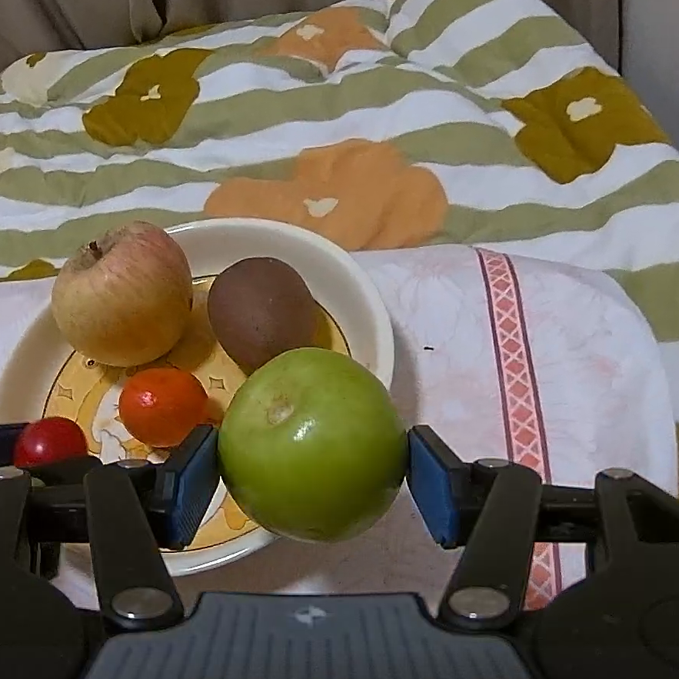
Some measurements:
### If the partly hidden small red tomato at x=50, y=440 were turned to face the green apple, would it be facing to the right or left in the photo?
right

### To carry something from the partly hidden small red tomato at x=50, y=440 over to the green apple, which direction in the camera image does the arm travel, left or right?
right

### If a ripple spread out evenly in all directions from the camera, which object would it pass second, the green apple or the partly hidden small red tomato at x=50, y=440?
the partly hidden small red tomato

